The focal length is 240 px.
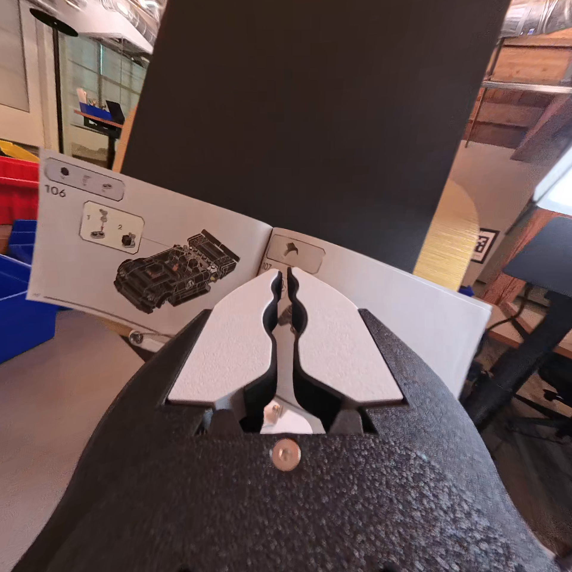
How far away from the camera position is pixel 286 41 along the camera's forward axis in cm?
20.2

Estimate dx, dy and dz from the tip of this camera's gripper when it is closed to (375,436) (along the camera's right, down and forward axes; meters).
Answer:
(0.021, 0.044, -0.088)

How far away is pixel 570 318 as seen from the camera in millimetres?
284

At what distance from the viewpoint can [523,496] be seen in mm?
1190

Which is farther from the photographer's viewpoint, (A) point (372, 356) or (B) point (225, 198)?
(B) point (225, 198)

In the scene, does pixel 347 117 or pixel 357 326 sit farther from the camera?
pixel 347 117

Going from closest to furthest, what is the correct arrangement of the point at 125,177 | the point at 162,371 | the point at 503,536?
the point at 503,536 < the point at 162,371 < the point at 125,177

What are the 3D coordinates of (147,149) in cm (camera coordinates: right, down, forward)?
(-12.3, -12.2, 21.5)

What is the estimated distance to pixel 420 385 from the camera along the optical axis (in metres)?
0.067

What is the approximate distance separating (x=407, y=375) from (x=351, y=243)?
16.1cm

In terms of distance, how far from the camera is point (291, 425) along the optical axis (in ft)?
1.180

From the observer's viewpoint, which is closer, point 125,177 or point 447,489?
point 447,489

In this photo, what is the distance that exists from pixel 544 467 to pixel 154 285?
2.277 metres

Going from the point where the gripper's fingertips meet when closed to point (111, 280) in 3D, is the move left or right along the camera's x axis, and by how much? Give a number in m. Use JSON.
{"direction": "left", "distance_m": 0.152}

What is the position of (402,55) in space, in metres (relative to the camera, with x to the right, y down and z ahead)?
(0.097, -0.193, 0.201)

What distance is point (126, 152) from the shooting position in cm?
21.9

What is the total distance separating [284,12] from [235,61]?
0.184 feet

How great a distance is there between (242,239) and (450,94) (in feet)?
0.706

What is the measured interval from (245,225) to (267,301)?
121 mm

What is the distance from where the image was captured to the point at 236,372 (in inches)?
2.79

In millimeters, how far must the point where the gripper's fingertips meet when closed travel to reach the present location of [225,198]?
111

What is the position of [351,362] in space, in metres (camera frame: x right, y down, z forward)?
(0.020, 0.023, 0.074)

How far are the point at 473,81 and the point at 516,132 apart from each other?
569.9cm

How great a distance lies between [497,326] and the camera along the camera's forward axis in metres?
1.242

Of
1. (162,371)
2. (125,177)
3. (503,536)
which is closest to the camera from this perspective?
(503,536)

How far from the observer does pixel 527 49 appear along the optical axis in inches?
106.93

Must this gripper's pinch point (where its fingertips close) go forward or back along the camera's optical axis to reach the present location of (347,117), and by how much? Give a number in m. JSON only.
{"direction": "forward", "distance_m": 0.061}
